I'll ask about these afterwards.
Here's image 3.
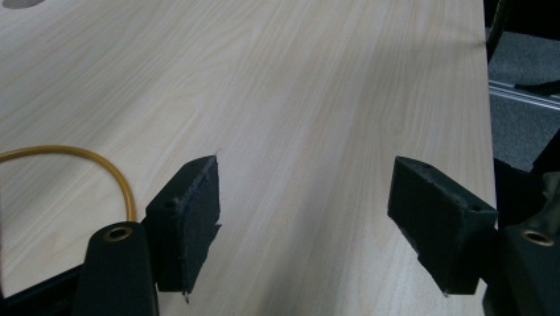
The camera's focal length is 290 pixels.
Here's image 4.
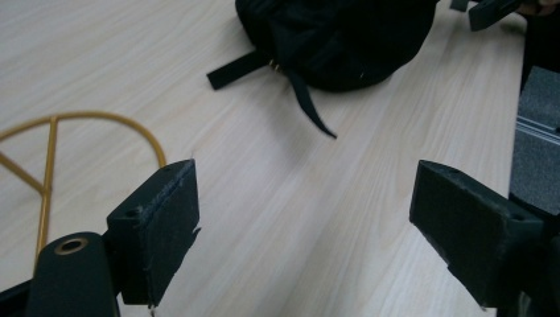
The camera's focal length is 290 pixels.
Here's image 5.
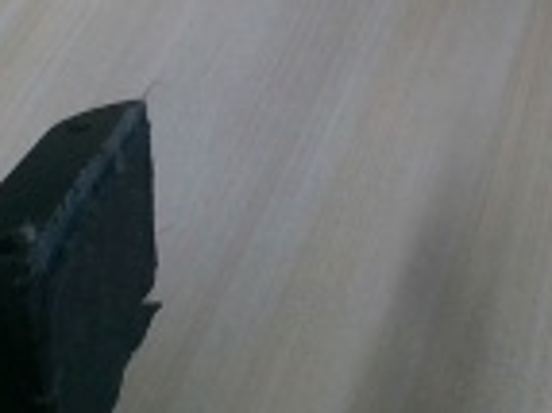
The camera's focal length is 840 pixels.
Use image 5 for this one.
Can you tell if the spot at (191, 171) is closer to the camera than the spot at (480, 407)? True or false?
false
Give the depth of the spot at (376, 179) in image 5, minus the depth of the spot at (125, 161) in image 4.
-3 cm
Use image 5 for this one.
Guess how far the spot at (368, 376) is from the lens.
17 cm
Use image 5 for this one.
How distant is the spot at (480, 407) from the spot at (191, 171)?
8 cm
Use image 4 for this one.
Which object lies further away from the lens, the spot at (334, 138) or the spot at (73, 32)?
the spot at (73, 32)
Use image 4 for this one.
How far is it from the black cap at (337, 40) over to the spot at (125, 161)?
20 cm
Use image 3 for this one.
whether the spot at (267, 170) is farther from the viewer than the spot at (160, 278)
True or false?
true
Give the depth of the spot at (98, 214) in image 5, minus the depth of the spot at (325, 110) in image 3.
-16 cm
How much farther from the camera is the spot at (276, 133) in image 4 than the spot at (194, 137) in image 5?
5 cm
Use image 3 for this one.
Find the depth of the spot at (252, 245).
18 cm
